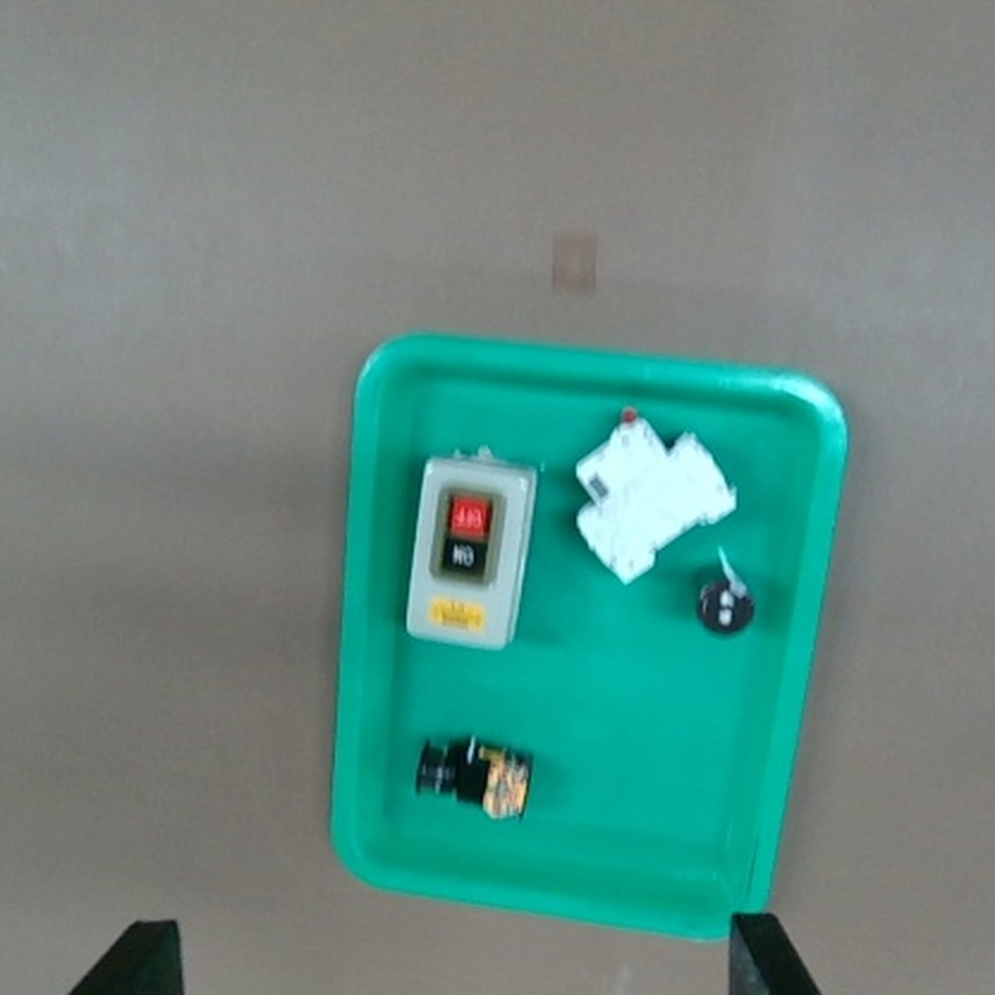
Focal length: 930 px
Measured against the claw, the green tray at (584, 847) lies right.
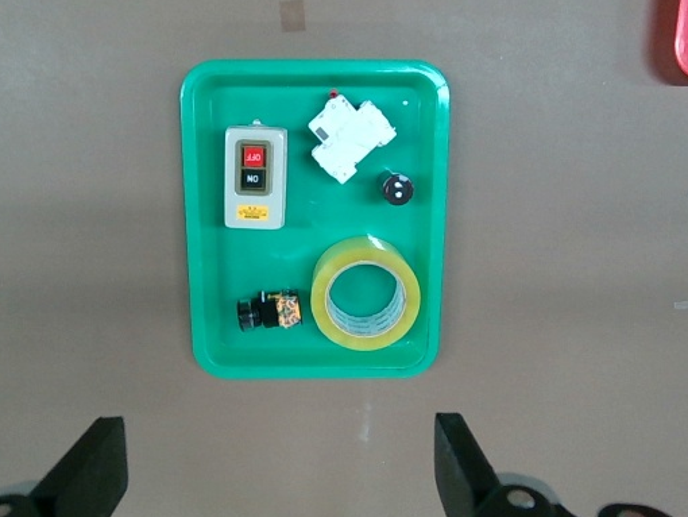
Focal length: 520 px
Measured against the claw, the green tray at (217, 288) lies left.
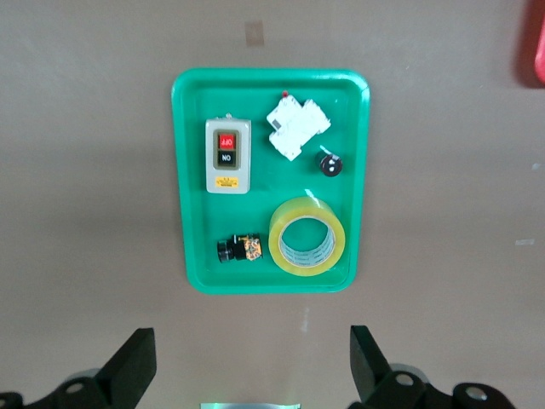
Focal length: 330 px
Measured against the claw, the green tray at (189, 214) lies left.
